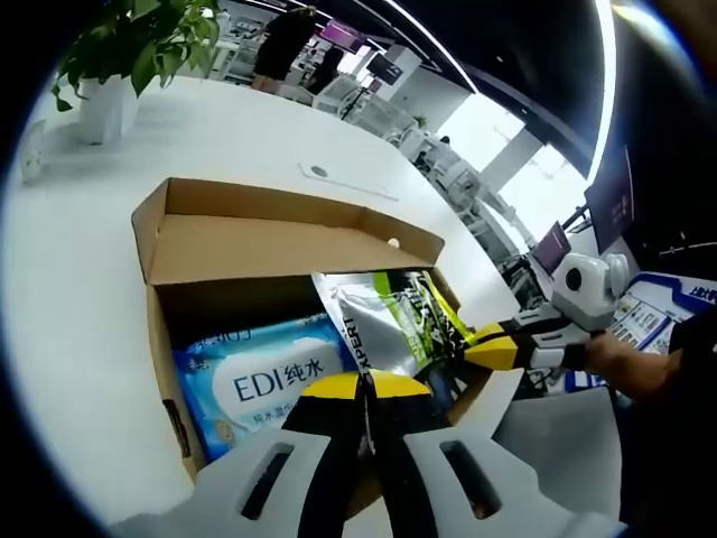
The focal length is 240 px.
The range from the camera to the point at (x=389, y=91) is 5273 millimetres.
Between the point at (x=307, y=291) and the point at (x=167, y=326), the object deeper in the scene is the point at (x=307, y=291).
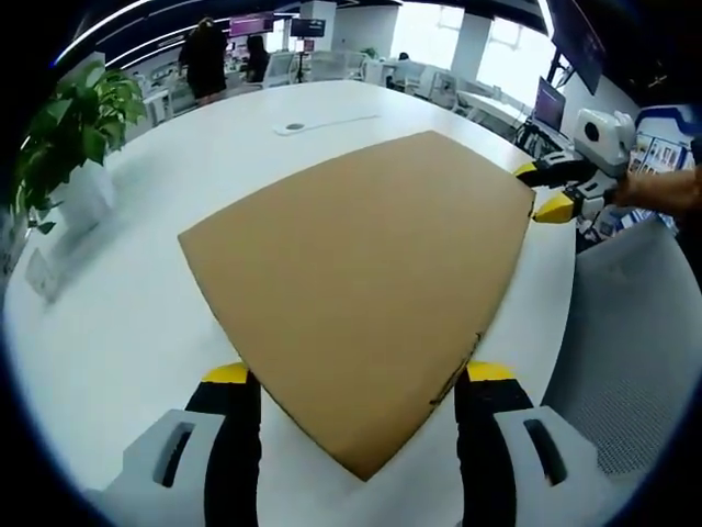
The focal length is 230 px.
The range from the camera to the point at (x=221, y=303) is 89 millimetres.
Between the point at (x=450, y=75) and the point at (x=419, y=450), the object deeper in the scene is the point at (x=450, y=75).
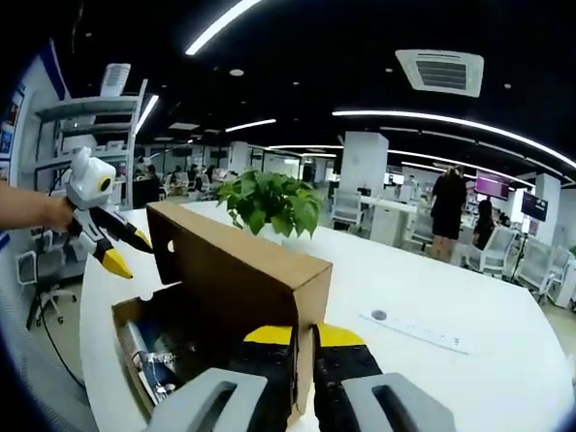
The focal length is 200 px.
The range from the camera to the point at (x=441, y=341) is 290 millimetres.
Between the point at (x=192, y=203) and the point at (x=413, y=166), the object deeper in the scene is the point at (x=413, y=166).
